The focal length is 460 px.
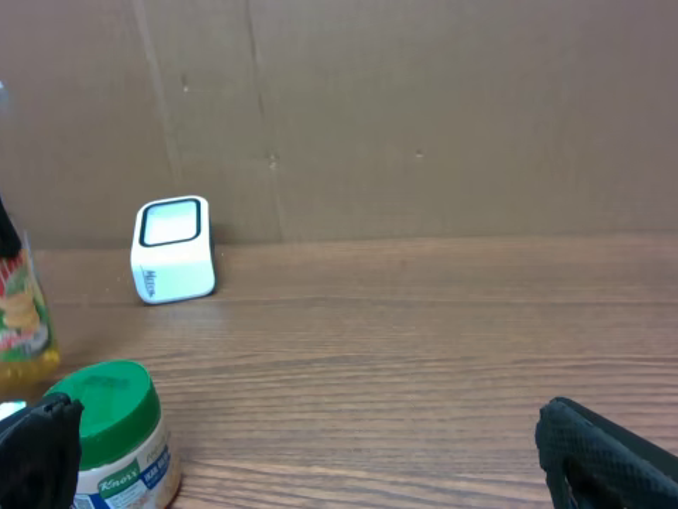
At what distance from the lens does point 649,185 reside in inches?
22.24

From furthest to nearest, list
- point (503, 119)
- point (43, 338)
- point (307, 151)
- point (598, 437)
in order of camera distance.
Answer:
point (307, 151) → point (503, 119) → point (43, 338) → point (598, 437)

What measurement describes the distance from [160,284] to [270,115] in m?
0.253

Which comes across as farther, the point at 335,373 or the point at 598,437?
the point at 335,373

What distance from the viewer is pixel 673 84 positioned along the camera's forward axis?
515 mm

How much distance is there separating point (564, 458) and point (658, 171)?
1.950 feet

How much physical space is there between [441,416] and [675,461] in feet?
0.938

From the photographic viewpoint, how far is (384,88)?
55.3 cm

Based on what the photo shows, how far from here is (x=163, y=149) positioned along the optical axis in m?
0.624

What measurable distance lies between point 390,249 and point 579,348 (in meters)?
0.265

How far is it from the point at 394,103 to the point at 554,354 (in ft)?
1.100

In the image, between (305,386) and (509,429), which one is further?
(305,386)

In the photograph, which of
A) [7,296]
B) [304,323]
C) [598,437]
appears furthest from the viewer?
[304,323]

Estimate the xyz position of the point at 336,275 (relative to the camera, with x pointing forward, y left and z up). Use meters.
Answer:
(0.556, 0.003, -0.025)

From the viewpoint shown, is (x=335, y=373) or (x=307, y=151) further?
(x=307, y=151)

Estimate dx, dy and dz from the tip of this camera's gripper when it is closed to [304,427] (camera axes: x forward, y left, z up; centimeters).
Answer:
(24.4, 2.2, -9.4)

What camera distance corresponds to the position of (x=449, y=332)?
431mm

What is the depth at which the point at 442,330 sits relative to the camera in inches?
17.18

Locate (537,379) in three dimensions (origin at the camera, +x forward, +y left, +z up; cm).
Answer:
(36.8, -15.7, -9.9)

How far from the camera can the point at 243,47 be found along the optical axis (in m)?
0.553

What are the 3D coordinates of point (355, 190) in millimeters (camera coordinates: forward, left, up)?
(615, -21, 86)

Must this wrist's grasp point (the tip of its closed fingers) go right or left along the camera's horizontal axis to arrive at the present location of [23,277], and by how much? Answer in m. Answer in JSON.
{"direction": "left", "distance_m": 0.232}

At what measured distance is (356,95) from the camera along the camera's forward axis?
1.843 ft

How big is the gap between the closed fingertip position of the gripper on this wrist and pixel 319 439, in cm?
25.3

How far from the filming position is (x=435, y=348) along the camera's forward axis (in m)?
0.413

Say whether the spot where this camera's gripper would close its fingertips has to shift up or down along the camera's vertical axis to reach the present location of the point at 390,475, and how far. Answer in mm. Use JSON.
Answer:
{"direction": "down", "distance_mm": 109}

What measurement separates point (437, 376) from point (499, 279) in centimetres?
18.1
